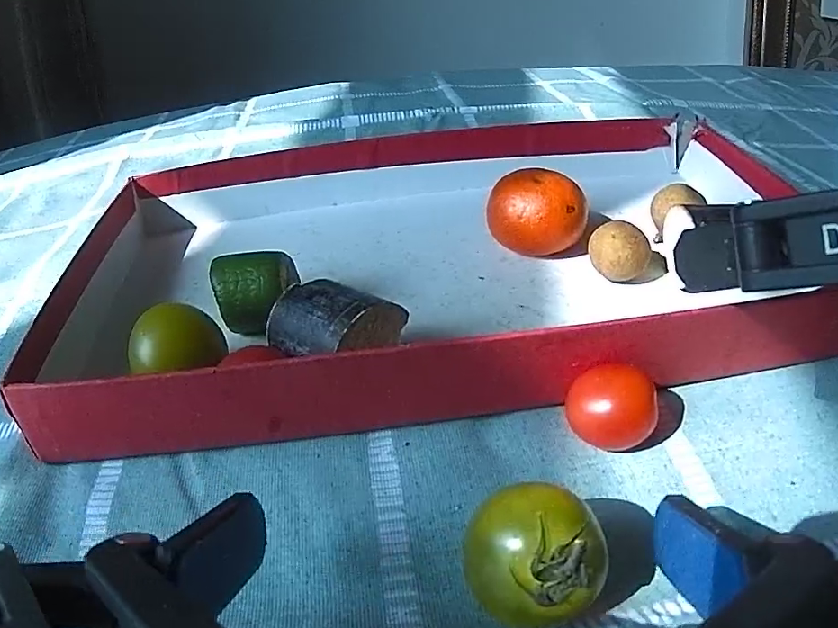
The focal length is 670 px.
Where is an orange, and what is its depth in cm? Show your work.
Position in the image: (536, 213)
Edge pixels: (486, 212), (588, 212)
Apparent span = 588 - 486 = 102 px
Real span ≈ 4.5 cm
Depth = focal length · real span / apparent span = 670 · 4.5 / 102 = 29.6 cm
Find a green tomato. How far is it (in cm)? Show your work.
Position in the image: (536, 558)
Edge pixels: (465, 578), (602, 532)
Apparent span = √((602 - 465)² + (578 - 532)²) = 145 px
Real span ≈ 3.2 cm
Depth = focal length · real span / apparent span = 670 · 3.2 / 145 = 14.8 cm
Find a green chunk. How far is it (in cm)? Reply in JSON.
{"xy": [247, 282], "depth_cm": 23.7}
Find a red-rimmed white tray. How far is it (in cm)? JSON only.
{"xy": [387, 217], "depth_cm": 33.6}
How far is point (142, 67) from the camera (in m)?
1.123
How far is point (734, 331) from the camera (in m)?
0.209
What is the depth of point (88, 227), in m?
0.356
